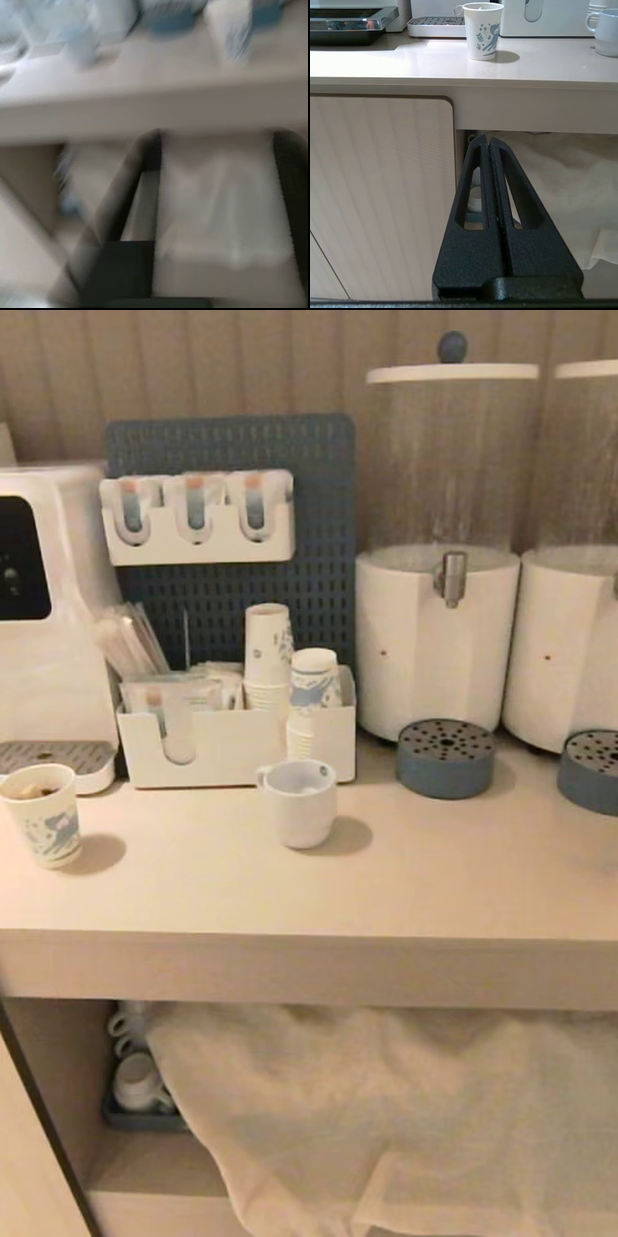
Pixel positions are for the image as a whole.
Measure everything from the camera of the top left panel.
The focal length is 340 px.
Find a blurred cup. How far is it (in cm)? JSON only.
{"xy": [231, 26], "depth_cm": 53.3}
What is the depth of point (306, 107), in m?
0.561
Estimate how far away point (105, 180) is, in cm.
96.0
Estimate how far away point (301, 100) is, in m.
0.552
